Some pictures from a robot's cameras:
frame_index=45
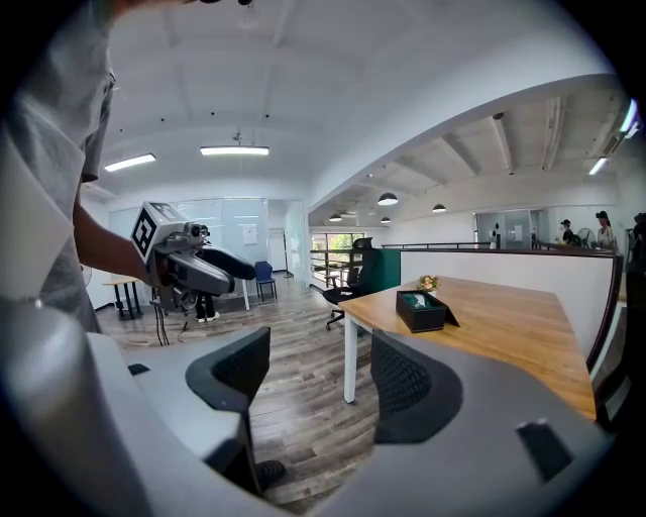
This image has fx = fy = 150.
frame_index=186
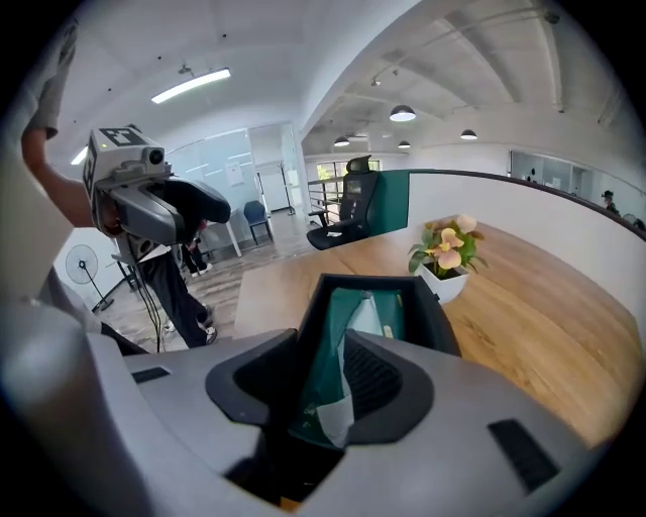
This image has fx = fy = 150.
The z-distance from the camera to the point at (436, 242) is 0.2 m.
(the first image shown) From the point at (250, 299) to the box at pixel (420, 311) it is 3.4 m.
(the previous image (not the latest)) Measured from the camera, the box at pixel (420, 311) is 0.4 m away.
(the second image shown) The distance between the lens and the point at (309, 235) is 1.6 m.
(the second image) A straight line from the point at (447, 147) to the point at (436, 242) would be 6.9 m long.
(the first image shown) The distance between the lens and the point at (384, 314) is 0.6 m.
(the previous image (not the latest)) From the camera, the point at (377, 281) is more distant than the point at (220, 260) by 1.7 m.
